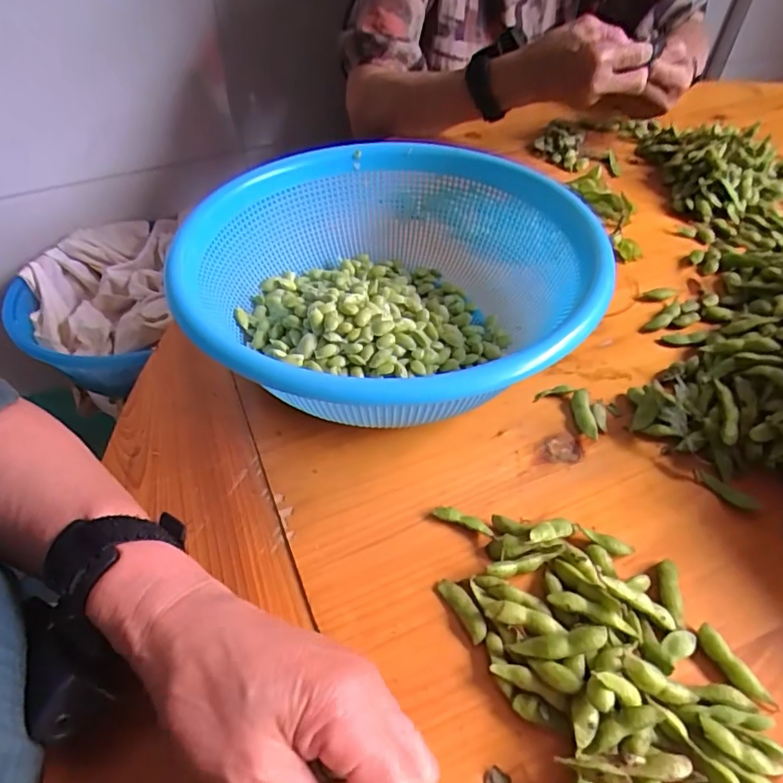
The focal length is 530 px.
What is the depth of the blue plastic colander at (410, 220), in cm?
38.3
